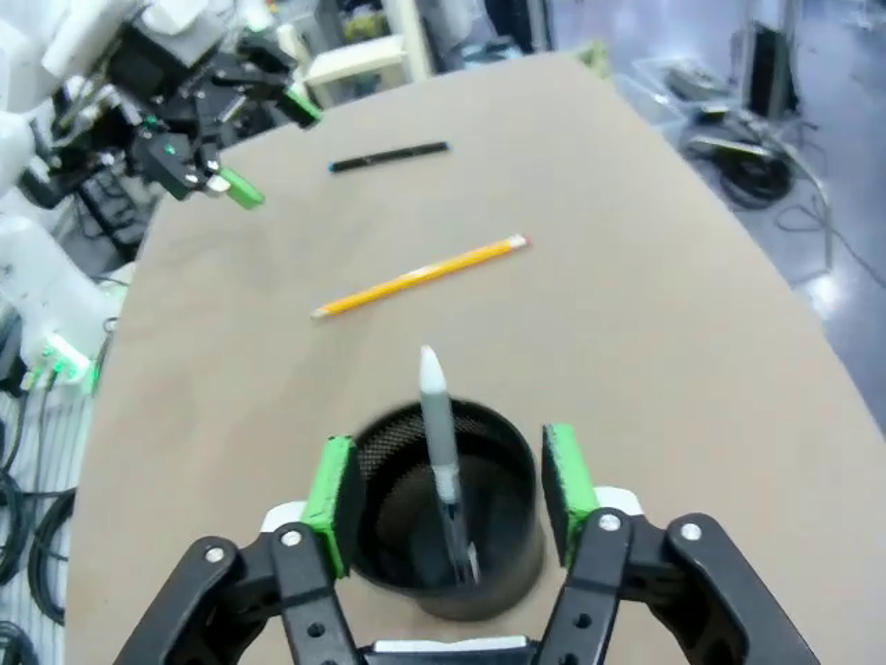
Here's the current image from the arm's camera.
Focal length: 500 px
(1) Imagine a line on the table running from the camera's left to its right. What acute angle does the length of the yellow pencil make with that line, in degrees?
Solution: 17
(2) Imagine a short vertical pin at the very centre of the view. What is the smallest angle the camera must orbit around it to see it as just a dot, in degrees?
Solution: 40
